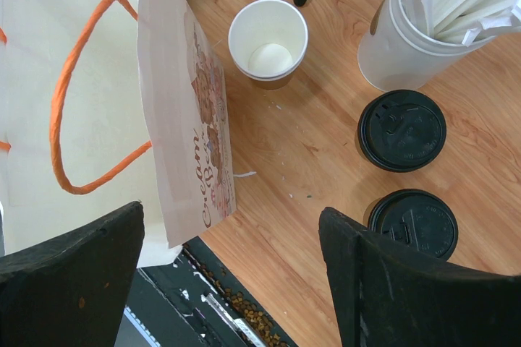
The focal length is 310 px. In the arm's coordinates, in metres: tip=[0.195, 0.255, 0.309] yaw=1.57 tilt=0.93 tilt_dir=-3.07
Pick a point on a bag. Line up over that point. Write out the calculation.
Bag: at (179, 178)
Where the gripper would land: (263, 195)
Error right in the picture ~ -0.041 m
Error up in the picture ~ 0.016 m
Picture right, in the arm's axes = (cos(yaw), sin(yaw)) = (cos(1.57), sin(1.57)) = (0.001, 1.000)
Picture up, in the arm's axes = (-sin(yaw), cos(yaw)) = (-1.000, 0.001)
Move = error right * picture right + error up * picture up = -0.041 * (0.001, 1.000) + 0.016 * (-1.000, 0.001) = (-0.016, -0.041) m
New position = tip + move = (0.195, 0.255) + (-0.016, -0.041) = (0.179, 0.214) m
Length of the move = sqrt((-0.016)**2 + (-0.041)**2) = 0.044 m
Lined up to begin with (within 0.02 m)? 0.044 >= 0.02, so no
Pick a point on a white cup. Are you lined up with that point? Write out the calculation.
White cup: at (268, 30)
Where the gripper would land: (263, 195)
Error right in the picture ~ 0.012 m
Error up in the picture ~ 0.209 m
Picture right, in the arm's axes = (cos(yaw), sin(yaw)) = (cos(1.57), sin(1.57)) = (0.001, 1.000)
Picture up, in the arm's axes = (-sin(yaw), cos(yaw)) = (-1.000, 0.001)
Move = error right * picture right + error up * picture up = 0.012 * (0.001, 1.000) + 0.209 * (-1.000, 0.001) = (-0.209, 0.012) m
New position = tip + move = (0.195, 0.255) + (-0.209, 0.012) = (-0.014, 0.267) m
Length of the move = sqrt((-0.209)**2 + 0.012**2) = 0.209 m
Lined up (within 0.02 m)? 0.209 >= 0.02, so no
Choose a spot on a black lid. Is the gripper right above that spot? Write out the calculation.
Black lid: at (411, 217)
Where the gripper would land: (263, 195)
Error right in the picture ~ 0.160 m
Error up in the picture ~ -0.022 m
Picture right, in the arm's axes = (cos(yaw), sin(yaw)) = (cos(1.57), sin(1.57)) = (0.001, 1.000)
Picture up, in the arm's axes = (-sin(yaw), cos(yaw)) = (-1.000, 0.001)
Move = error right * picture right + error up * picture up = 0.160 * (0.001, 1.000) + (-0.022) * (-1.000, 0.001) = (0.022, 0.160) m
New position = tip + move = (0.195, 0.255) + (0.022, 0.160) = (0.217, 0.415) m
Length of the move = sqrt(0.022**2 + 0.160**2) = 0.162 m
Lined up (within 0.02 m)? 0.162 >= 0.02, so no
